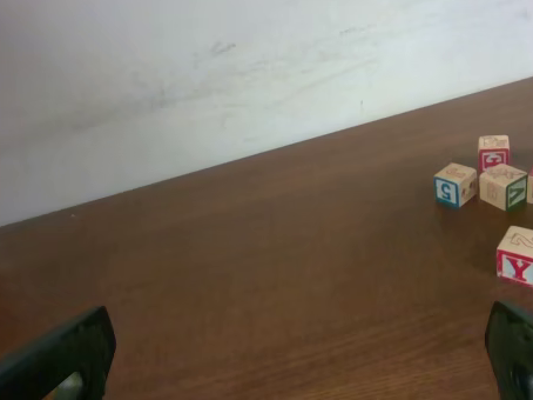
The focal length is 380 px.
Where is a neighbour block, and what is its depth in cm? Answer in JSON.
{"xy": [527, 245], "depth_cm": 28.4}
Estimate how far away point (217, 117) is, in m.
0.613
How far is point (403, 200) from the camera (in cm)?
41.8
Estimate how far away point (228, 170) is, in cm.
60.8
